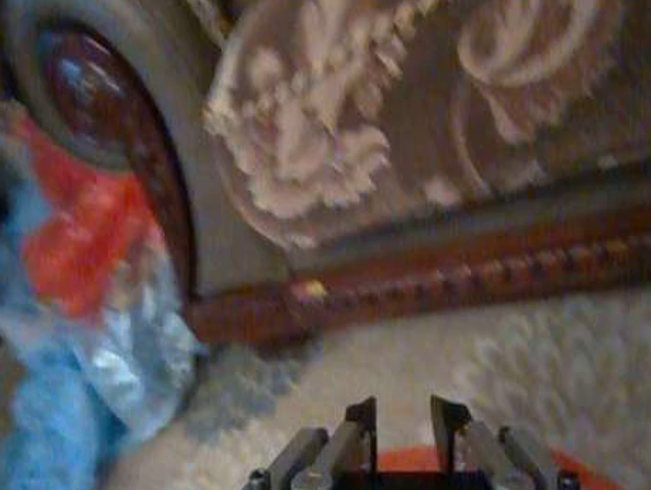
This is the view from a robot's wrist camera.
The depth of point column 71, row 218 is 91.6 cm.
The depth of point column 539, row 320 is 65.3 cm.
The depth of point column 396, row 360 is 74.7 cm.
The depth of point column 368, row 22 is 43.5 cm.
The depth of point column 464, row 46 is 39.8 cm.
